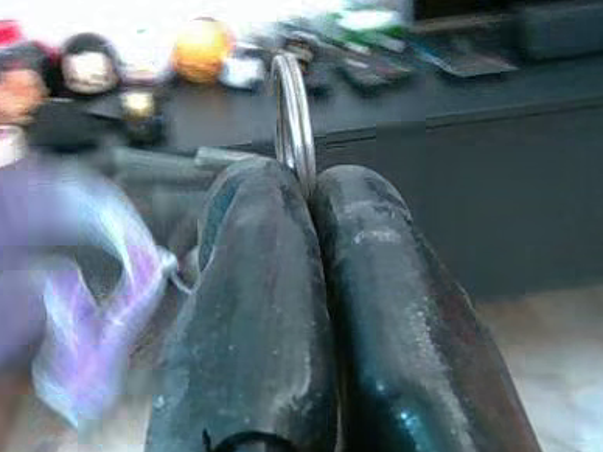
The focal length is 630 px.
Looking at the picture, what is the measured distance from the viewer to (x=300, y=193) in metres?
0.083

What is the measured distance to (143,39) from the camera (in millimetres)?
1055

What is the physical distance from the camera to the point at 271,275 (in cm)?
6.1

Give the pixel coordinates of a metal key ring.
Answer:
(292,117)

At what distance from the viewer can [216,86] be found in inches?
41.37

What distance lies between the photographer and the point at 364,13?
1.108m

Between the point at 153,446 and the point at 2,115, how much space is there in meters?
1.037

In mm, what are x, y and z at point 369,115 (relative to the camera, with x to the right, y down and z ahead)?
(92, -155, 875)

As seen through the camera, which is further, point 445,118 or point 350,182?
point 445,118

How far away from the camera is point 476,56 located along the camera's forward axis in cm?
97.2

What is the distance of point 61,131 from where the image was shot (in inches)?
35.19

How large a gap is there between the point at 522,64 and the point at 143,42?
619 millimetres

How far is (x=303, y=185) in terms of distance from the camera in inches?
3.69

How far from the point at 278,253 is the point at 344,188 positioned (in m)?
0.022

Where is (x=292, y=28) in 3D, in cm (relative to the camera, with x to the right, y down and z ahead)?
(-1.8, -36.5, 114.5)

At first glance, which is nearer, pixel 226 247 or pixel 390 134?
pixel 226 247

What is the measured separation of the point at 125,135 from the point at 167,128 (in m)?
0.062

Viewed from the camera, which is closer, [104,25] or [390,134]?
[390,134]
